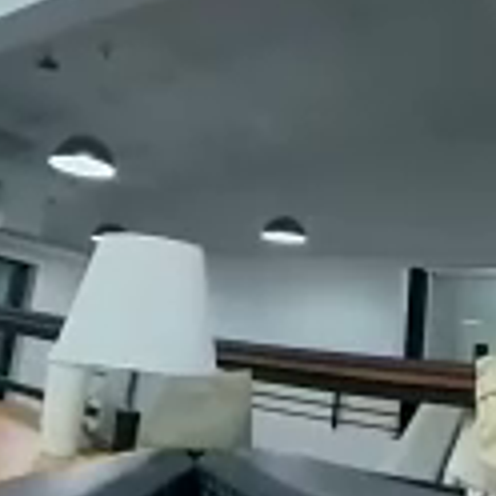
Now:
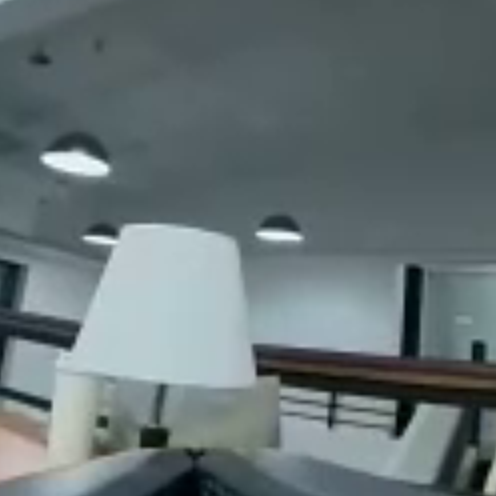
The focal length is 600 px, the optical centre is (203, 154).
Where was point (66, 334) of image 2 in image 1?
[60, 330]
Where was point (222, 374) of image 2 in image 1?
[182, 364]
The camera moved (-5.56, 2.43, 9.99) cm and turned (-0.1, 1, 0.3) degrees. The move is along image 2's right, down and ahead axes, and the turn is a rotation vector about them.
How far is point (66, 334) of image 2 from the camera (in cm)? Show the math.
Match in image 1: (60, 330)
Lens distortion: too large to triangulate
Depth by eye ≈ 155.7 cm
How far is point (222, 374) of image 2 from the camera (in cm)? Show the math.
Match in image 1: (182, 364)
Lens distortion: too large to triangulate
Depth by eye ≈ 59.9 cm
